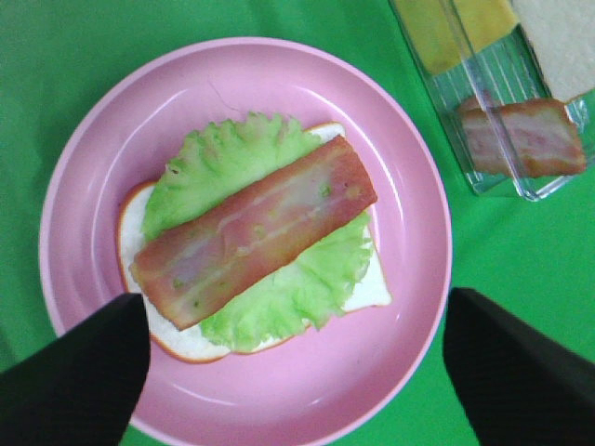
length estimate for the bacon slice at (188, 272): 0.125 m
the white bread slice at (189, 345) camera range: 0.219 m
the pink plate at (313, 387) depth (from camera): 0.253 m
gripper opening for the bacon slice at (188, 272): 0.043 m
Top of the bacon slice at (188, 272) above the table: 0.033 m
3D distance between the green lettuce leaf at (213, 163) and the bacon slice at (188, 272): 0.053 m
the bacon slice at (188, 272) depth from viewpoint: 0.214 m
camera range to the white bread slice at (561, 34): 0.312 m
